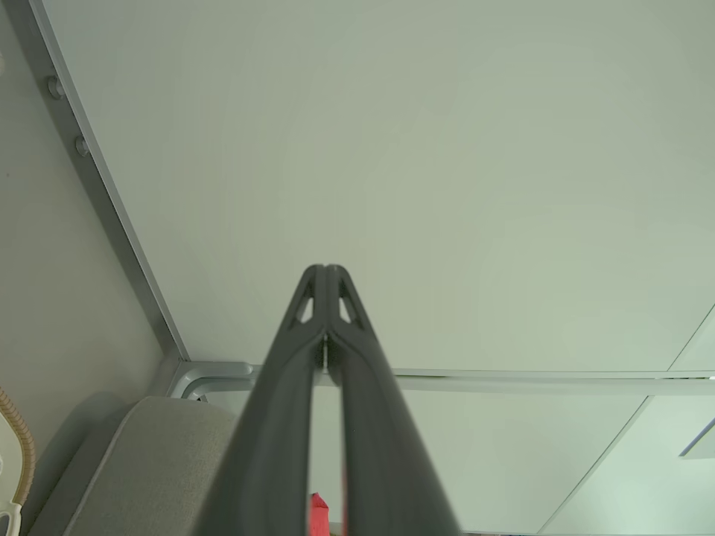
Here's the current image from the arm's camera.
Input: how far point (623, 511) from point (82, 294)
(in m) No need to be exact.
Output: 1.61 metres
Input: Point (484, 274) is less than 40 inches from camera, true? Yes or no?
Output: yes
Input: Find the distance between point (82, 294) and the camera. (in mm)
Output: 609 millimetres
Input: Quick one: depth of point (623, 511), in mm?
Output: 1184 millimetres
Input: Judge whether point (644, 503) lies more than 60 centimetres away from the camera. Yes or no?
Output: yes
